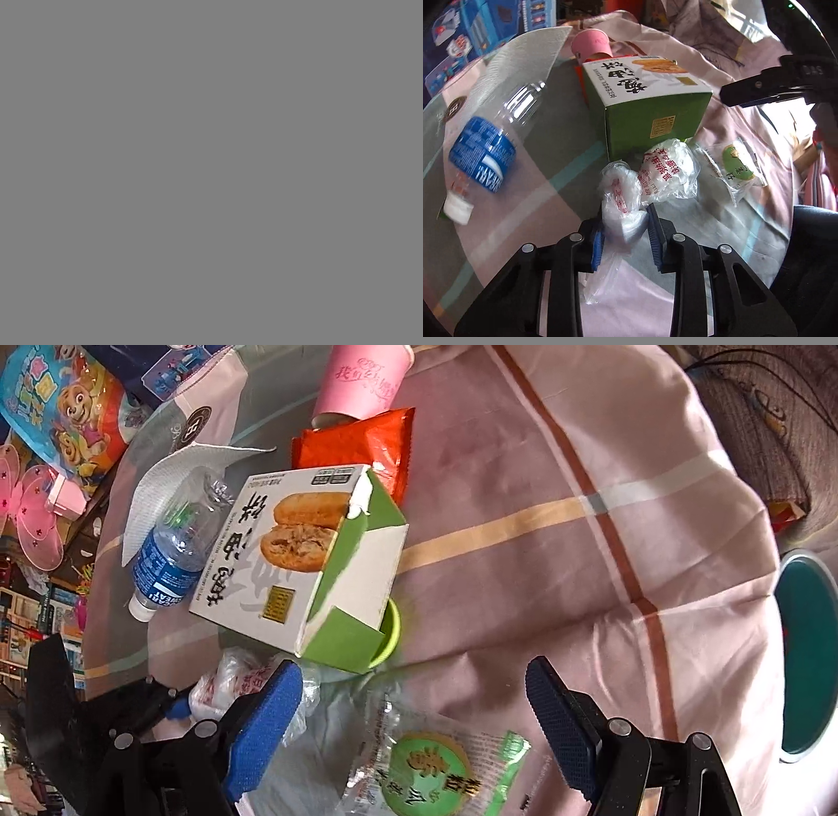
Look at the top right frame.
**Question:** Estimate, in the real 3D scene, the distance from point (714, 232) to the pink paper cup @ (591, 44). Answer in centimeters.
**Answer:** about 29.8 cm

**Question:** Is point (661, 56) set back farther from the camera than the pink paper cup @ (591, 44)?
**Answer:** yes

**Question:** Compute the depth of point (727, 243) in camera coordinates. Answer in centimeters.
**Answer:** about 13.0 cm

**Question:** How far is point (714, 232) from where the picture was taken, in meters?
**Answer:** about 0.135 m

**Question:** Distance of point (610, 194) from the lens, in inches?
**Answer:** about 4.2 in

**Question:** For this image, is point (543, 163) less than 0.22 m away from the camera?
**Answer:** yes

